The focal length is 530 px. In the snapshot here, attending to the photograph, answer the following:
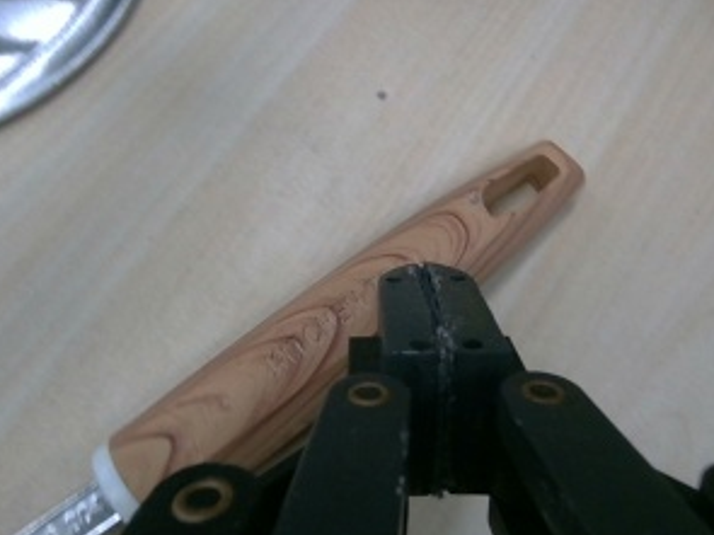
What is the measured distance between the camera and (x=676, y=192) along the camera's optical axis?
0.140m

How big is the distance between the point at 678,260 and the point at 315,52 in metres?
0.114

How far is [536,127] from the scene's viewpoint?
0.144m

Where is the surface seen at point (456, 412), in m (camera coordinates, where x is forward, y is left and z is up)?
(0.077, -0.015, -0.021)

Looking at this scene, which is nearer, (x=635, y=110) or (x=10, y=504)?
(x=10, y=504)

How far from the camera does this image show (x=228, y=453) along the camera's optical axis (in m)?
0.089

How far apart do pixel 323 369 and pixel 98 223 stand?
0.247ft

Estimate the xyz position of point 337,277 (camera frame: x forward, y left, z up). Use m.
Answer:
(0.104, 0.004, -0.002)

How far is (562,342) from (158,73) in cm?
12.8

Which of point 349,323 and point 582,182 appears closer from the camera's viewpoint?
point 349,323

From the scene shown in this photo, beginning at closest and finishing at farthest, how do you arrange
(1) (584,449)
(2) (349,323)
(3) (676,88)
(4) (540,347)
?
1. (1) (584,449)
2. (2) (349,323)
3. (4) (540,347)
4. (3) (676,88)

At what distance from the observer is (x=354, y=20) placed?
0.496ft

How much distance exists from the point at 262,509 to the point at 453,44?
135mm

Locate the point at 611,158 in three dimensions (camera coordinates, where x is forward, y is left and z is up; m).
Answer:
(0.142, -0.071, 0.030)

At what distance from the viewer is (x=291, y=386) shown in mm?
93

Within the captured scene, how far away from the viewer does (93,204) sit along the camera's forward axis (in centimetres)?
13.4

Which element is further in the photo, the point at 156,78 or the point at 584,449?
the point at 156,78

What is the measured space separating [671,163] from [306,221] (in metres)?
0.103

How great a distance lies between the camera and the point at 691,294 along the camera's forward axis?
0.133 metres

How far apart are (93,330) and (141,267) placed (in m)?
0.018

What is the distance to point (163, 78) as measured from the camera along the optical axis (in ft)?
0.474

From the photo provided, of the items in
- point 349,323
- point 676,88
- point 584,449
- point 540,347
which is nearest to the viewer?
point 584,449

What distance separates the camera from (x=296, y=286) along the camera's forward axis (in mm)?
130
